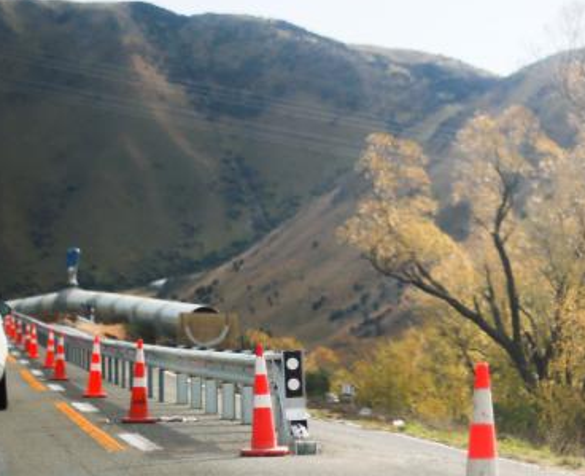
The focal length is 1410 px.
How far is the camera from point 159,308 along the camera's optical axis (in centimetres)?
5021

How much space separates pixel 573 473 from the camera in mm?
13066

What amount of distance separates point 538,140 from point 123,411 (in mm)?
23878

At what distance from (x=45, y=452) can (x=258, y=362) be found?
7.40ft

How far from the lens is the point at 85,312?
222 ft

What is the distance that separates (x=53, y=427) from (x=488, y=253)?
27.6 metres

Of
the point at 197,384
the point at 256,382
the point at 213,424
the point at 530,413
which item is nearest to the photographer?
the point at 256,382

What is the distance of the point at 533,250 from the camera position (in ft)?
135

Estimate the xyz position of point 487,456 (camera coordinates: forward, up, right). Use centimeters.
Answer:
(755, -116, 104)

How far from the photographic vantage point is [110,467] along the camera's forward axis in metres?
12.5

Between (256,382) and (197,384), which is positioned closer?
(256,382)

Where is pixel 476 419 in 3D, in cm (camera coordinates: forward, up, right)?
(762, -98, 99)

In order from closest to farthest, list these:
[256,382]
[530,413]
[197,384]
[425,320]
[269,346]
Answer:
[256,382] → [197,384] → [530,413] → [425,320] → [269,346]

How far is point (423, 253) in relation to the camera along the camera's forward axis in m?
42.0

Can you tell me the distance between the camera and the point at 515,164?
4066 cm

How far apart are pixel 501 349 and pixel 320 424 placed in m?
25.8

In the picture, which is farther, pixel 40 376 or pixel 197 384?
pixel 40 376

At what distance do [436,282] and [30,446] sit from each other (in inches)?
1131

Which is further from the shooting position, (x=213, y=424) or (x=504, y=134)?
(x=504, y=134)

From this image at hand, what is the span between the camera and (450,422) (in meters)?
24.9

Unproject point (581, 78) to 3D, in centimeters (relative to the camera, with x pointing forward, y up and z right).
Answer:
(4042, 459, 832)

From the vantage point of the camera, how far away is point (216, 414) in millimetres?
19255

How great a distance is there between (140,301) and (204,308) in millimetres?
10974
